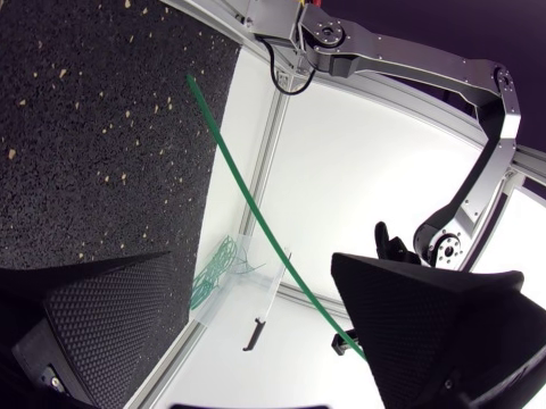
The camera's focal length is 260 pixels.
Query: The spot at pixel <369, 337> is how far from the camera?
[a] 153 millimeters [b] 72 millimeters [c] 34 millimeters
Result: [b] 72 millimeters
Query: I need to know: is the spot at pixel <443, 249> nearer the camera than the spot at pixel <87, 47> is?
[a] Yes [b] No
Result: [b] No
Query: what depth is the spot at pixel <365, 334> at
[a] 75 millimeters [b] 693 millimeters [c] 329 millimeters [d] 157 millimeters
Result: [a] 75 millimeters
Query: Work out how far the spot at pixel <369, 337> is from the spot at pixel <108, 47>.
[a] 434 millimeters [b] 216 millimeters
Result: [b] 216 millimeters
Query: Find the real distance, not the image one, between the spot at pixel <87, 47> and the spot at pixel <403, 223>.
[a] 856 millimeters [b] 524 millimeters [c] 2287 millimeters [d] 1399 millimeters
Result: [a] 856 millimeters
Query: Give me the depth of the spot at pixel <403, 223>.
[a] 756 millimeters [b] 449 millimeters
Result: [a] 756 millimeters
